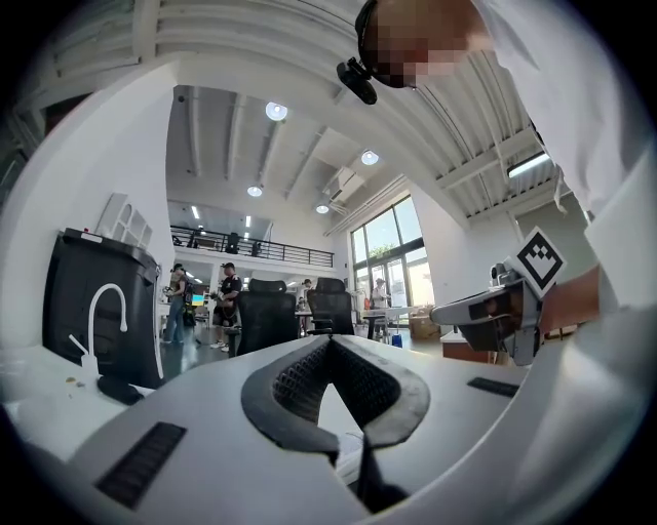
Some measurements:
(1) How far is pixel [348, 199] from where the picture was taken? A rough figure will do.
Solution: 6.8 m
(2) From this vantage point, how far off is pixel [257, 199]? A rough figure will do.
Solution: 6.2 m
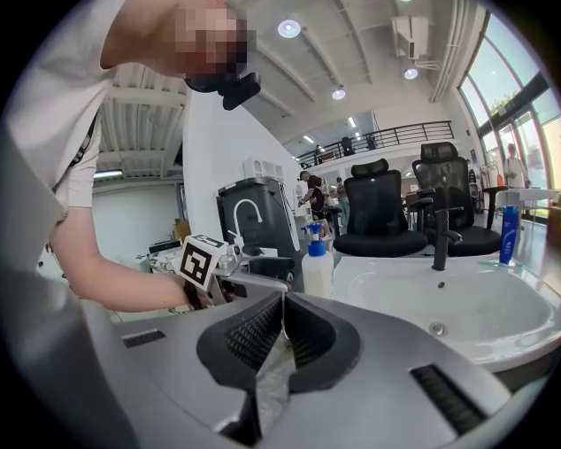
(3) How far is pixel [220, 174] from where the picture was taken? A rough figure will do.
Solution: 2.2 m
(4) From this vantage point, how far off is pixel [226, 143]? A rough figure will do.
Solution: 2.2 m
